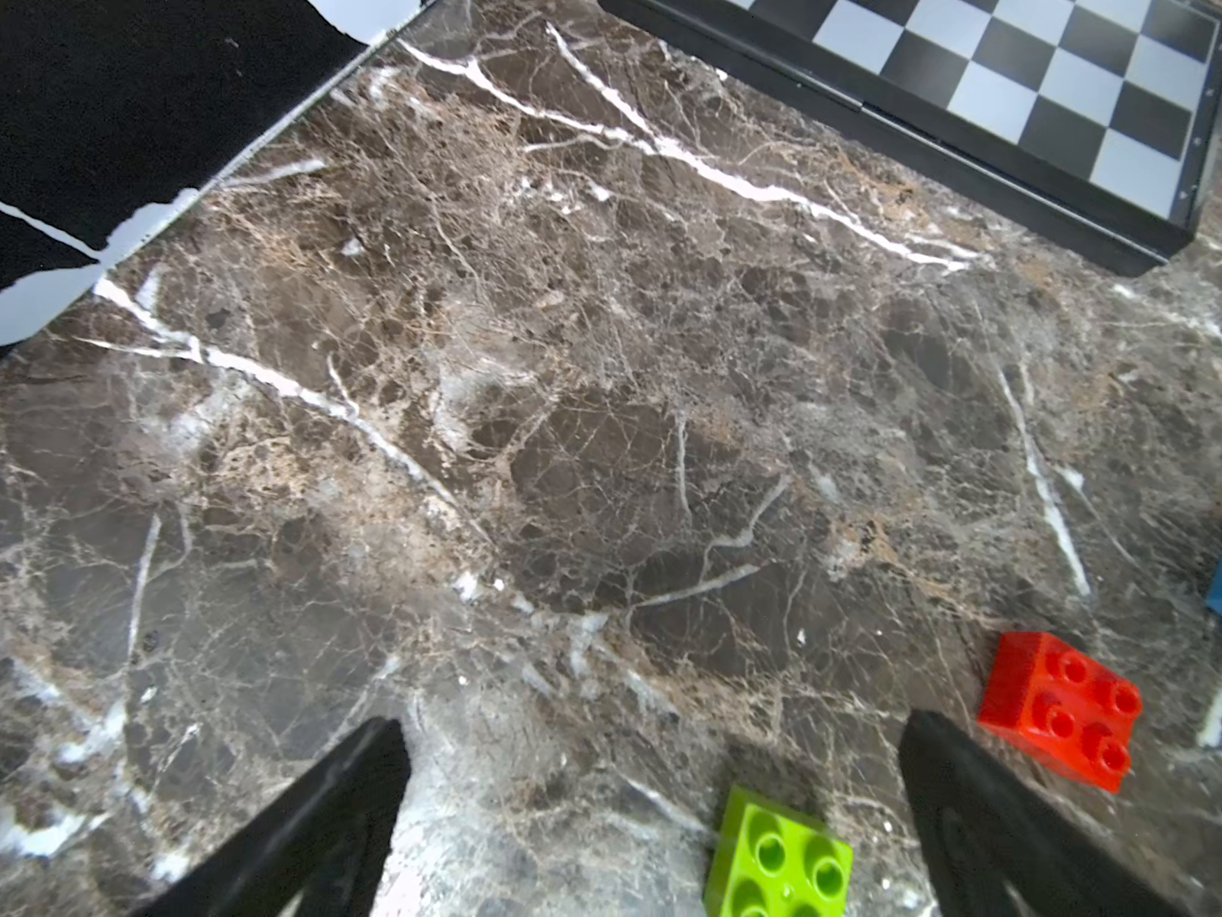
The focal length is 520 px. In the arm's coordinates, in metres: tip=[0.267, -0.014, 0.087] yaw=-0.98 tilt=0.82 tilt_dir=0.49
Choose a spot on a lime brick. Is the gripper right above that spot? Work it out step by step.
Lime brick: at (778, 860)
Where the gripper would land: (622, 695)
Error right in the image ≈ 0.041 m
Error up in the image ≈ -0.036 m
Image right, in the arm's axes = (cos(yaw), sin(yaw)) = (cos(-0.98), sin(-0.98)) = (0.557, -0.830)
Image up, in the arm's axes = (-sin(yaw), cos(yaw)) = (0.830, 0.557)
Move = error right × image right + error up × image up = 0.041 × (0.557, -0.830) + (-0.036) × (0.830, 0.557) = (-0.007, -0.054) m
New position = tip + move = (0.267, -0.014) + (-0.007, -0.054) = (0.260, -0.068) m
Length of the move = √((-0.007)² + (-0.054)²) = 0.054 m
Lined up (within 0.02 m)? 0.054 ≥ 0.02, so no
